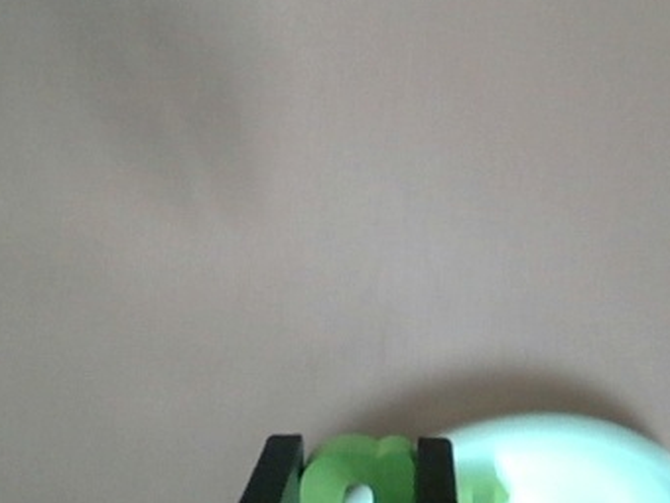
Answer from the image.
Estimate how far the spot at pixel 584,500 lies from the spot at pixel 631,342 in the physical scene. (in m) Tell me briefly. It comes to 0.070m.
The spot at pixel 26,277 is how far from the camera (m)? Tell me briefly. Maybe 0.276m.
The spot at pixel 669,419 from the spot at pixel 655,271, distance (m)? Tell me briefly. Around 0.069m, point to point.
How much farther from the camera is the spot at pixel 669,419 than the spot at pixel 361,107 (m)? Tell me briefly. Depth difference is 0.051m.
